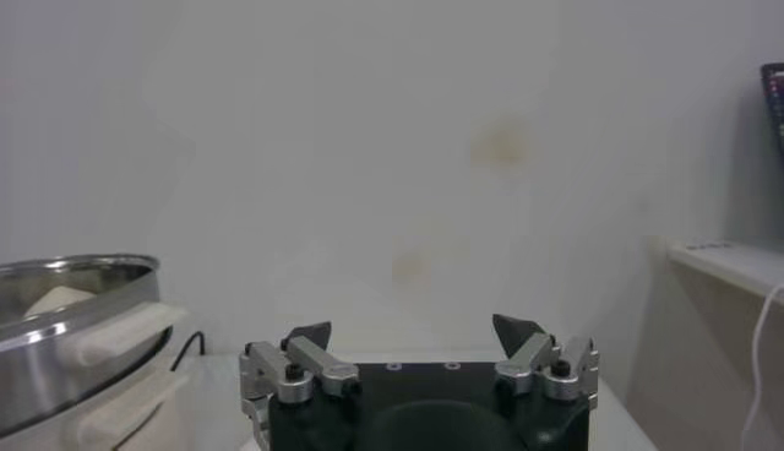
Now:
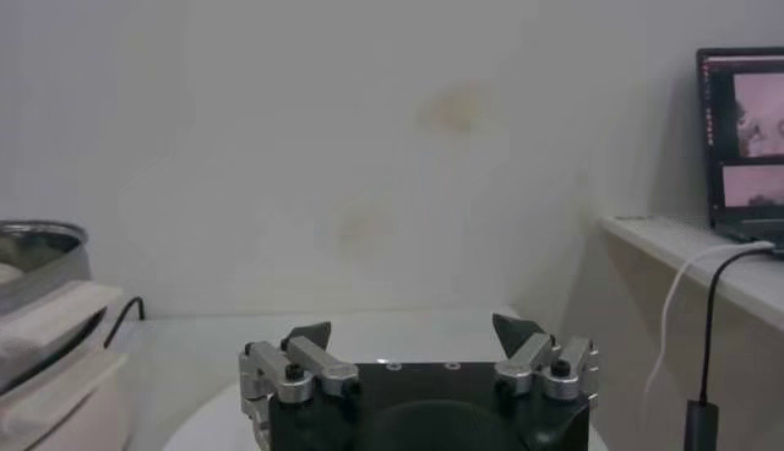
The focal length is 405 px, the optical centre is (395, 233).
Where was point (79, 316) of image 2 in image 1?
[148, 332]
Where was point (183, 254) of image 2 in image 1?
[242, 290]
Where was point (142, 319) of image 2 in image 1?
[202, 354]
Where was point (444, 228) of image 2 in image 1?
[496, 261]
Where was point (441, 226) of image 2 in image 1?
[494, 259]
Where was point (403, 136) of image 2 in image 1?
[452, 170]
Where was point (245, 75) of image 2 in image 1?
[303, 120]
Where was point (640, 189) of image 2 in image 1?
[710, 215]
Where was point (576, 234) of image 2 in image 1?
[641, 266]
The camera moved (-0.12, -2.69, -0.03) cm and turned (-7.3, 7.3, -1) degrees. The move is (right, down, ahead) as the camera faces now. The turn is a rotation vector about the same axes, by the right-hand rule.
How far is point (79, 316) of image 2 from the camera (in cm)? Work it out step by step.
In image 1: (148, 332)
Lens distortion: small
Without the rotation = (148, 332) rotated by (7.3, -7.3, 1) degrees = (76, 280)
Shift in y = 280 - 316 = -36 px
Pixels from centre = 280 - 233 = 47 px
Depth = (focal length * move down - pixels from centre * move ahead) / shift = (405 * (-2.69) - 47 * (-0.03)) / (-36) = (-1089.45 - (-1.41)) / (-36) = -1088.04 / (-36) = 30.2 cm
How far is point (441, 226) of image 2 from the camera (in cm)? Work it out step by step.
In image 1: (494, 259)
Lens distortion: small
Without the rotation = (494, 259) rotated by (7.3, -7.3, 1) degrees = (441, 209)
Shift in y = 209 - 226 = -17 px
Pixels from centre = 209 - 233 = -24 px
Depth = (focal length * move down - pixels from centre * move ahead) / shift = (405 * (-2.69) - (-24) * (-0.03)) / (-17) = (-1089.45 - 0.72) / (-17) = -1090.17 / (-17) = 64.1 cm
